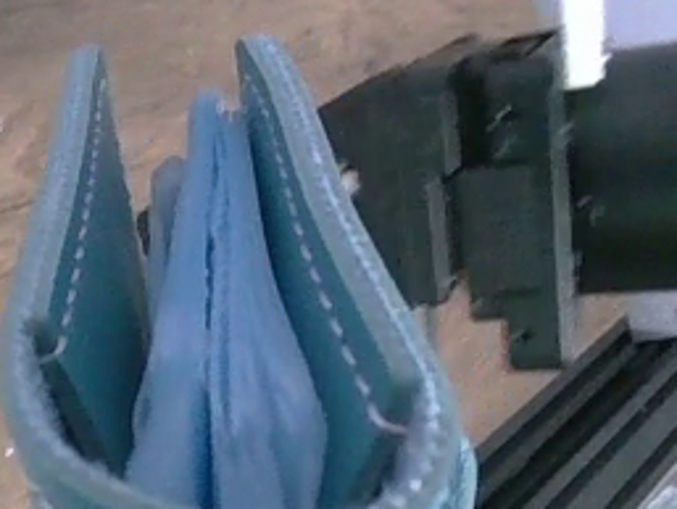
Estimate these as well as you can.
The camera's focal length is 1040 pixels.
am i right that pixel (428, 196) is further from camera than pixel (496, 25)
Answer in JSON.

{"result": false}

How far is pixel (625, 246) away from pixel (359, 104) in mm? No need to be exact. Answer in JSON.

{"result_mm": 69}

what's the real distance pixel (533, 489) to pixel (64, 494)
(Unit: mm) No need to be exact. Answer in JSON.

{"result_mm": 539}

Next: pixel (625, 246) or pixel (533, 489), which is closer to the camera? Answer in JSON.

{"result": "pixel (625, 246)"}

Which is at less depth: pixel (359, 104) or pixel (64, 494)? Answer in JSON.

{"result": "pixel (64, 494)"}

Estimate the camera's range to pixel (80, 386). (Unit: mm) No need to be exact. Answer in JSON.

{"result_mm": 59}

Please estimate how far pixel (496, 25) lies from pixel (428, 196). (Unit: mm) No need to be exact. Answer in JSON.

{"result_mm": 422}

